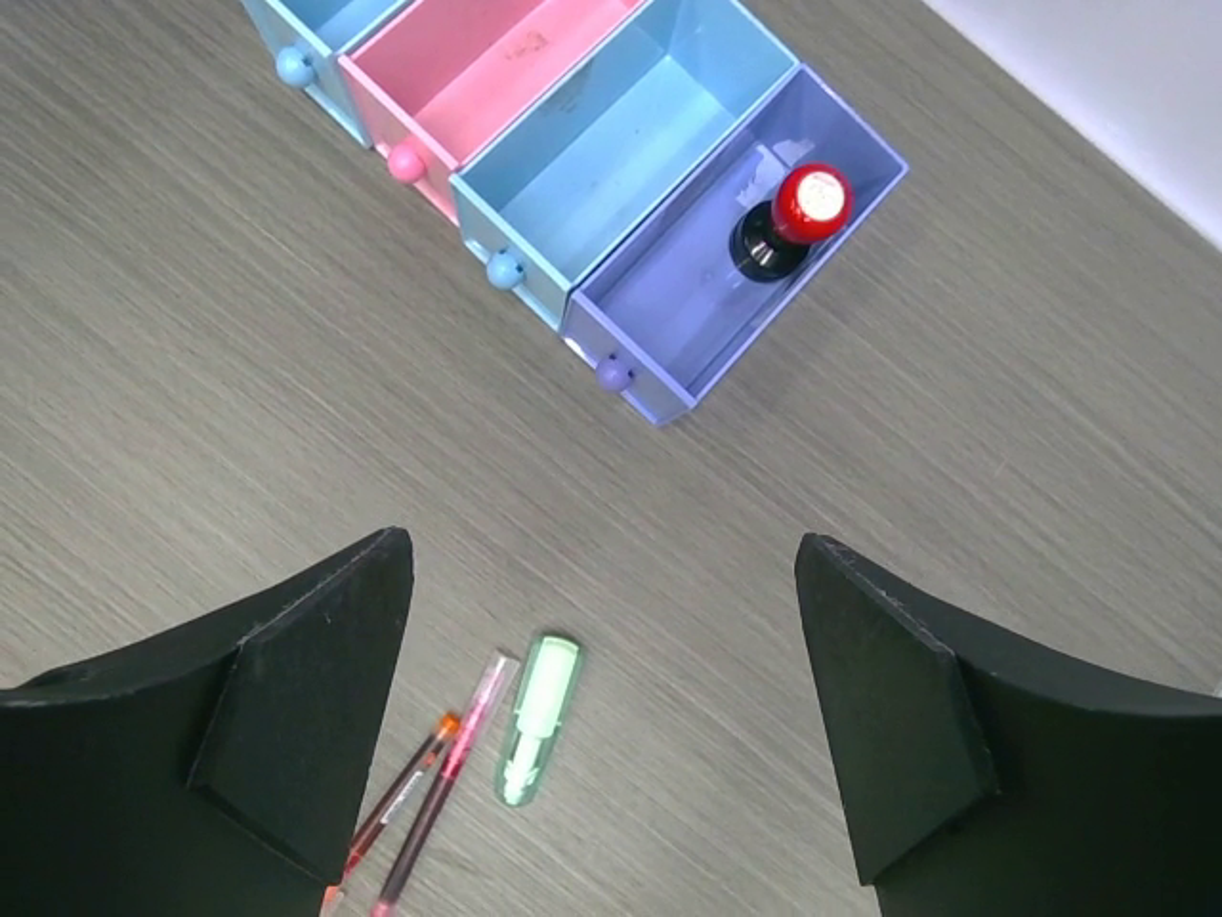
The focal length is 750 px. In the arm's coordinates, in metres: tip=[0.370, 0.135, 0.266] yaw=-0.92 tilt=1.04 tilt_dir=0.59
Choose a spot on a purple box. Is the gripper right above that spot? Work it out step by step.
Purple box: at (661, 323)
Going straight down, the gripper lands at: (554, 566)
Error right in the picture ~ 0.056 m
Error up in the picture ~ 0.132 m
Picture right, in the arm's axes = (cos(yaw), sin(yaw)) = (cos(-0.92), sin(-0.92)) = (0.606, -0.796)
Picture up, in the arm's axes = (-sin(yaw), cos(yaw)) = (0.796, 0.606)
Move = error right * picture right + error up * picture up = 0.056 * (0.606, -0.796) + 0.132 * (0.796, 0.606) = (0.139, 0.035) m
New position = tip + move = (0.370, 0.135) + (0.139, 0.035) = (0.509, 0.170) m
Distance to move = sqrt(0.139**2 + 0.035**2) = 0.143 m
Lined up (within 0.02 m)? 0.143 >= 0.02, so no
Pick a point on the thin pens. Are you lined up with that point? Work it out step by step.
Thin pens: at (464, 746)
Going straight down, the gripper lands at: (554, 566)
Error right in the picture ~ -0.043 m
Error up in the picture ~ -0.089 m
Picture right, in the arm's axes = (cos(yaw), sin(yaw)) = (cos(-0.92), sin(-0.92)) = (0.606, -0.796)
Picture up, in the arm's axes = (-sin(yaw), cos(yaw)) = (0.796, 0.606)
Move = error right * picture right + error up * picture up = -0.043 * (0.606, -0.796) + (-0.089) * (0.796, 0.606) = (-0.097, -0.020) m
New position = tip + move = (0.370, 0.135) + (-0.097, -0.020) = (0.273, 0.115) m
Distance to move = sqrt((-0.097)**2 + (-0.020)**2) = 0.099 m
Lined up (within 0.02 m)? 0.099 >= 0.02, so no
